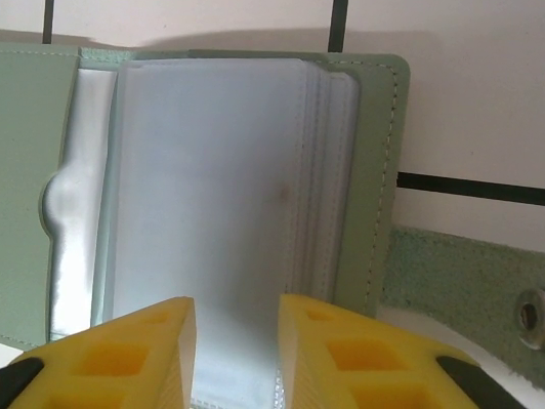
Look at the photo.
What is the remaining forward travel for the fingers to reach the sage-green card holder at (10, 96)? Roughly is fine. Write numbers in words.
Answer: Three inches
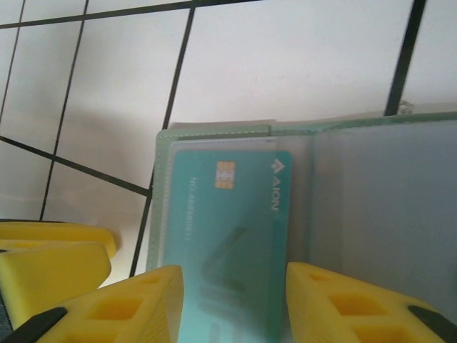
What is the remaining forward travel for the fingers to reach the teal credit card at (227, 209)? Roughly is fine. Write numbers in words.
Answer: One inch
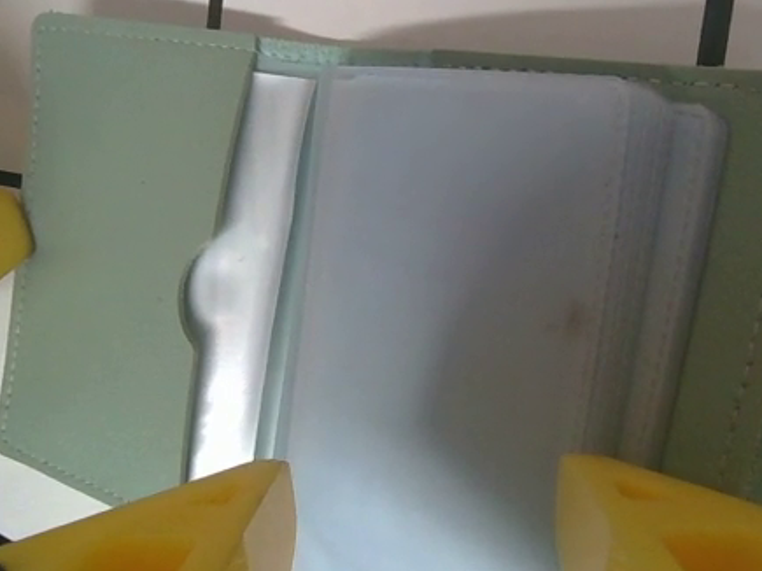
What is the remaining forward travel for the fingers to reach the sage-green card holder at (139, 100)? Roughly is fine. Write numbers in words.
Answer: Three inches
